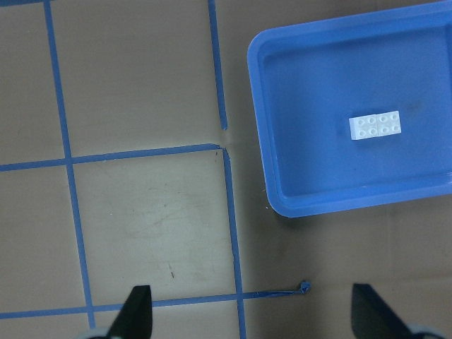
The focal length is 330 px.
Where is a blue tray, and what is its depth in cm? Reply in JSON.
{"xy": [327, 72], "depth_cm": 48.4}
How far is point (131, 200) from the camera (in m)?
0.51
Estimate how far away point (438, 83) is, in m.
0.48
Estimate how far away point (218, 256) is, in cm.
51.6
